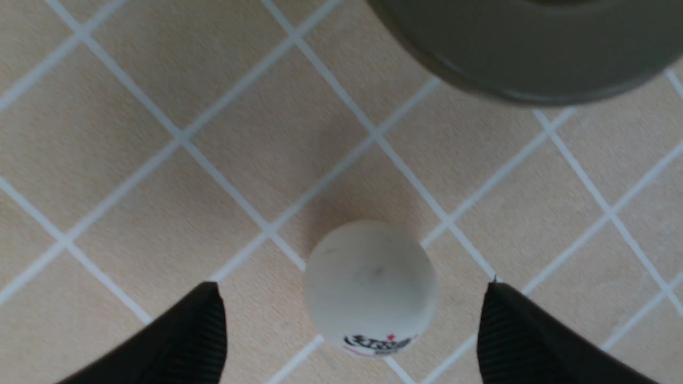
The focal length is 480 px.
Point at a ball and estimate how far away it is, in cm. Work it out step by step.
Position in the image: (371, 288)
Edge pixels: (370, 221), (370, 357)
Size in pixels = 357 − 221 = 136 px
Real size ≈ 3.8 cm
Distance = focal length × real size / size in pixels = 480 × 3.8 / 136 = 13.4 cm
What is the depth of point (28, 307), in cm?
15.1
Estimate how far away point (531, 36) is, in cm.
7.2
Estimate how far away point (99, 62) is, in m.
0.145
